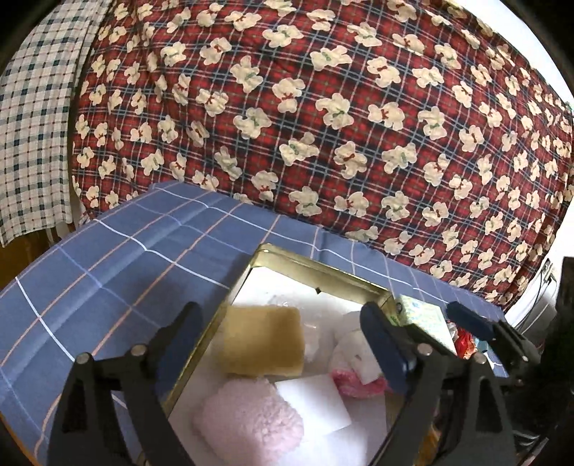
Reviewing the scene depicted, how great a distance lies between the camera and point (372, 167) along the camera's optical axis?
1.275 feet

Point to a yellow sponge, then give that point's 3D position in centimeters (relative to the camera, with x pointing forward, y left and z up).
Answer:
[263,346], at (15.8, 1.4, -7.9)

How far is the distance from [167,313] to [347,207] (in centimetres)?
38.9

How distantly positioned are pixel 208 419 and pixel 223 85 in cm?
50.3

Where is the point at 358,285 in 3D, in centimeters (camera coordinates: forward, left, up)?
(28.3, -10.6, -5.6)

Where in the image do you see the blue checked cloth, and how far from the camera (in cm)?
[125,258], 23.7 cm

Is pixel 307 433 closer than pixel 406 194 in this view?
Yes

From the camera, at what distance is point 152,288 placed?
0.722 feet

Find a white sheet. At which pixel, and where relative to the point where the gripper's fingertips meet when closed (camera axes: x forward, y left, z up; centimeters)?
(312, 400), offset (1.2, -2.6, -9.0)

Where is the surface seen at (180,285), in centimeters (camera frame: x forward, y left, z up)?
(24.1, 12.0, -4.8)

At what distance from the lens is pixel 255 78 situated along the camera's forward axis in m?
0.330

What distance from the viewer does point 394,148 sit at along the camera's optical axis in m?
0.356

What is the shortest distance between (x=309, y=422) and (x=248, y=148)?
446mm

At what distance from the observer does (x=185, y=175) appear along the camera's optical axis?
498mm

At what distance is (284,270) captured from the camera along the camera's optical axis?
0.969 ft

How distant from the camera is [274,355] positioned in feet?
0.511

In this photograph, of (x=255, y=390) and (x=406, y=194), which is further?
(x=406, y=194)

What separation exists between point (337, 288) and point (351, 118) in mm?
303

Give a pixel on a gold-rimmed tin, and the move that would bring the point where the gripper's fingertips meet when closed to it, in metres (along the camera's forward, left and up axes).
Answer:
(316, 267), offset (0.154, -0.047, 0.006)

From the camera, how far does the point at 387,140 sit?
35.1 cm

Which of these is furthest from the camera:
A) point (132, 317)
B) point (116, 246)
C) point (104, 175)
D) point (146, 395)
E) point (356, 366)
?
point (104, 175)
